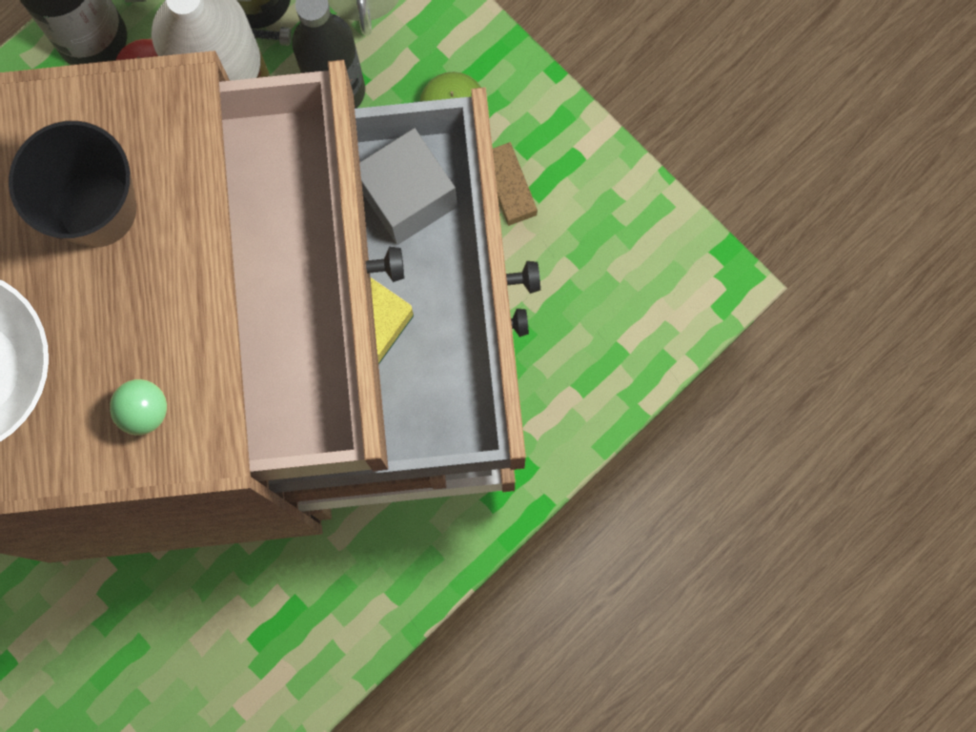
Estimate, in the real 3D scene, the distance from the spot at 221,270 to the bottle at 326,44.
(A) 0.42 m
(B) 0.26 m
A
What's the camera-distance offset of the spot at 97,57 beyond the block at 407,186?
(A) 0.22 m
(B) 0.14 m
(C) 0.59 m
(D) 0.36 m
D
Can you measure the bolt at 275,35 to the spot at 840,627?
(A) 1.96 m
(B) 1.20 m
B
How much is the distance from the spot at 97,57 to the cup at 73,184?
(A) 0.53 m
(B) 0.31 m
A
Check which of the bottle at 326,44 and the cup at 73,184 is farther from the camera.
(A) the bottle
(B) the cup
A
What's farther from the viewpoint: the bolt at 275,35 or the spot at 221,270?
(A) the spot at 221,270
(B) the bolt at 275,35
B
